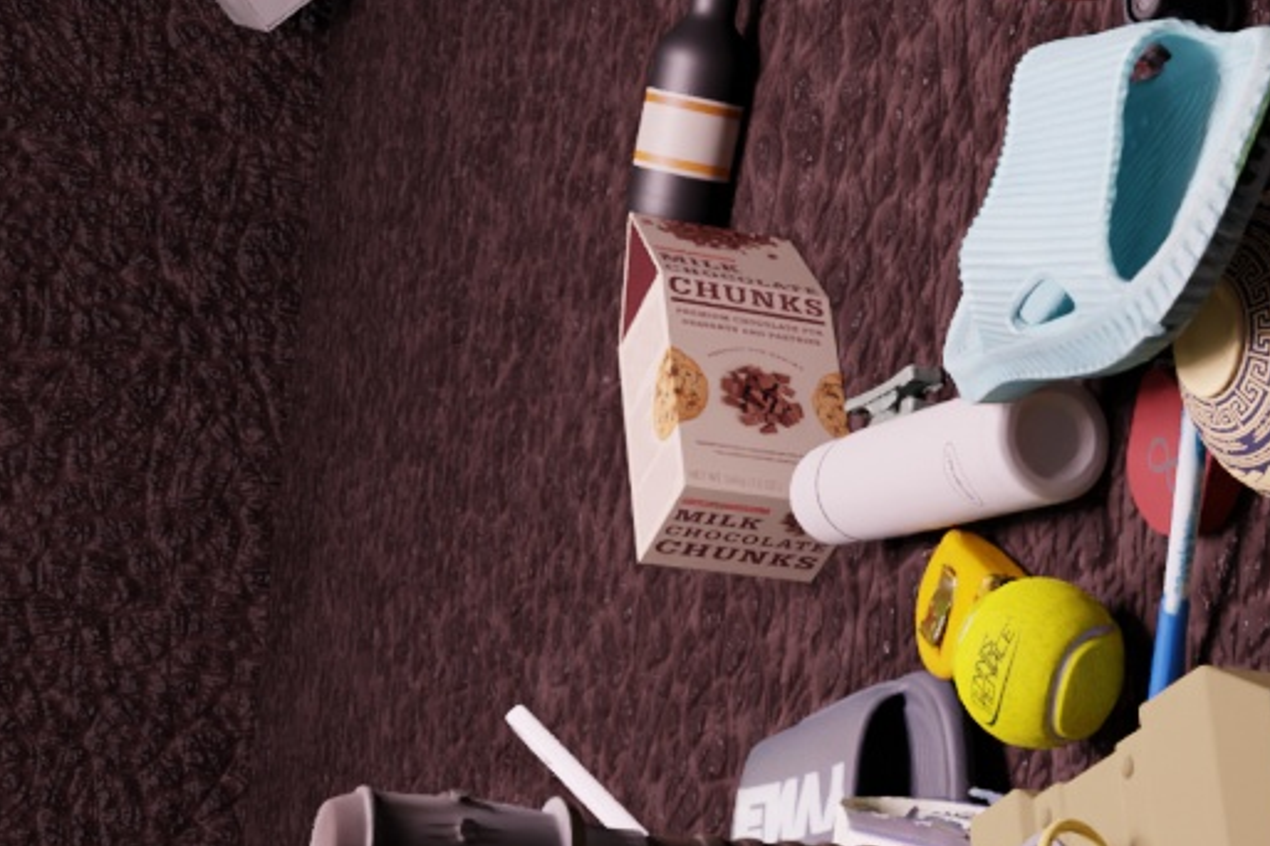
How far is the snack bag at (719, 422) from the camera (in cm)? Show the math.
Edge pixels: (740, 230), (723, 573)
Real size parallel to the image plane ~ 18.1 cm
Size in pixels = sqrt((740 - 723)**2 + (573 - 230)**2) = 343 px
Focal length ~ 2270 px
Depth = focal length * real size / size in pixels = 2270 * 18.1 / 343 = 119.8 cm
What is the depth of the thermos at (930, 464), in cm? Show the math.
Edge pixels: (789, 498), (1108, 430)
Real size parallel to the image plane ~ 14.4 cm
Size in pixels = sqrt((1108 - 789)**2 + (498 - 430)**2) = 326 px
Depth = focal length * real size / size in pixels = 2270 * 14.4 / 326 = 100.3 cm
